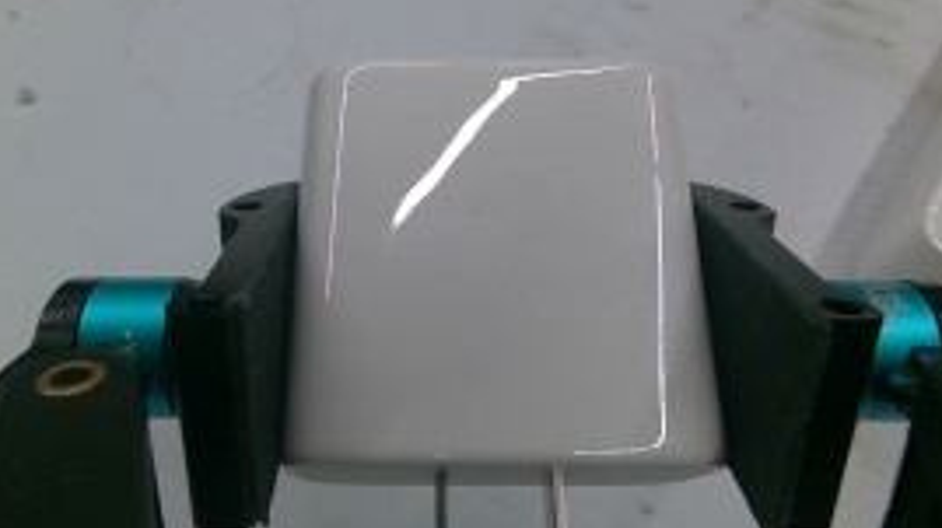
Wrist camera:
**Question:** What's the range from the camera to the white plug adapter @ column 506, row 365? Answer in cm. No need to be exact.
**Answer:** approx. 9 centimetres

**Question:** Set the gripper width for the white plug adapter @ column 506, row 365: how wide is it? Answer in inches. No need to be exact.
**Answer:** approx. 2 inches

